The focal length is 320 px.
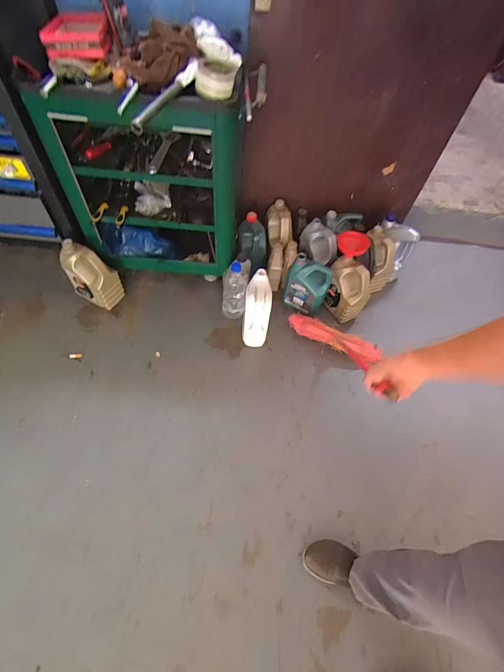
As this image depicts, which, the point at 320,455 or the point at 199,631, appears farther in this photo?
the point at 320,455

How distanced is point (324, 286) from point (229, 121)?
707 mm

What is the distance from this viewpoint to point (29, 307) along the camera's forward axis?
1.485 m

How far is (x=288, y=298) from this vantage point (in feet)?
4.959

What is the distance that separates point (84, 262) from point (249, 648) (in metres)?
1.394

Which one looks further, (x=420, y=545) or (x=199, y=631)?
(x=420, y=545)

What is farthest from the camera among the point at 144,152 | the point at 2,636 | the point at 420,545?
the point at 144,152

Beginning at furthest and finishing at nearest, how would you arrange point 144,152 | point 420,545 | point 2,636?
point 144,152, point 420,545, point 2,636

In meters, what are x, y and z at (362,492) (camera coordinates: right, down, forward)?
(0.397, 0.560, 1.160)

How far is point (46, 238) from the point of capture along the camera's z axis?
4.414ft

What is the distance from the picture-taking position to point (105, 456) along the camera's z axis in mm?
1118

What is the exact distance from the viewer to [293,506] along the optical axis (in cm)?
108.9

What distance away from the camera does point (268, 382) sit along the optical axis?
1320mm

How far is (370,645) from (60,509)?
982 millimetres

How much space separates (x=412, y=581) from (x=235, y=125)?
1.278 m

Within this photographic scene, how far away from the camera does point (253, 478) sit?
1.129 meters

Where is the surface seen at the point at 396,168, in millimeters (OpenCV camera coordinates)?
(650, -755, 1456)

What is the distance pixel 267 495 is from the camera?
1104 millimetres

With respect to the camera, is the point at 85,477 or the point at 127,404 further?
the point at 127,404

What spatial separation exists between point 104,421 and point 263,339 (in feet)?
2.245

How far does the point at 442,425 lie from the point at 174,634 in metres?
1.156

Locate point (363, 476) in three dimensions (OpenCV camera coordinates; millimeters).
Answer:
(413, 520, 1195)

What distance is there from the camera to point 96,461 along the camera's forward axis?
1105mm
